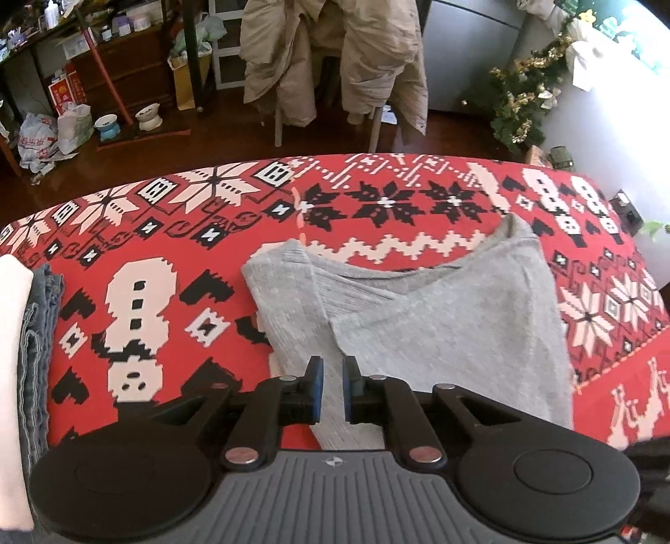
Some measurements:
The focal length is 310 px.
**how far away is pixel column 297, row 294 from the camera in this shot**
Depth: 218 mm.

**In terms of distance from the camera, by what margin does pixel column 377, row 39 exceed pixel column 282, row 211?**
Depth difference is 310 mm.

**Is pixel column 480, row 135 farther from the camera than pixel column 596, row 241?**
yes

**depth from camera for pixel column 173, row 410**
Its depth is about 75 mm.

**What distance is pixel column 111, row 155 from the camera at?**
Looks like 1055 mm.

